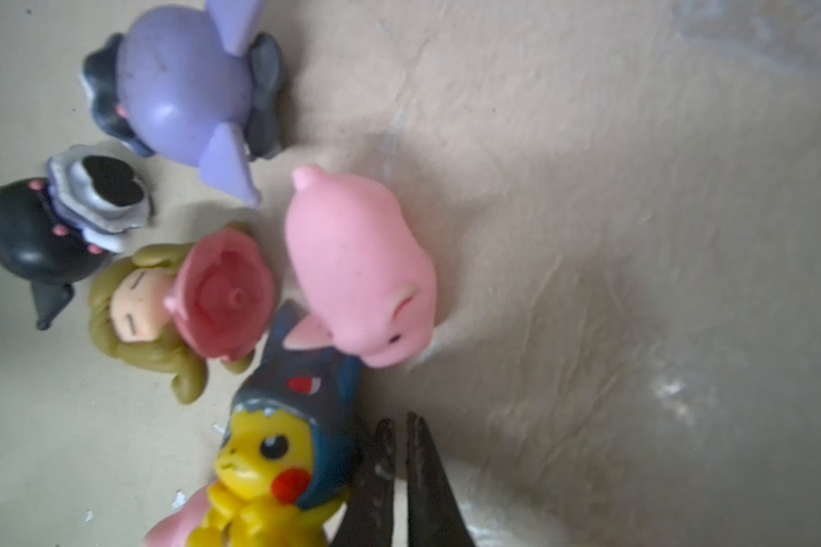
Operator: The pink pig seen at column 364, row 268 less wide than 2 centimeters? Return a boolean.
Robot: False
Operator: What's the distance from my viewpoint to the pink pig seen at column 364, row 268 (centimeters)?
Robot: 7.5
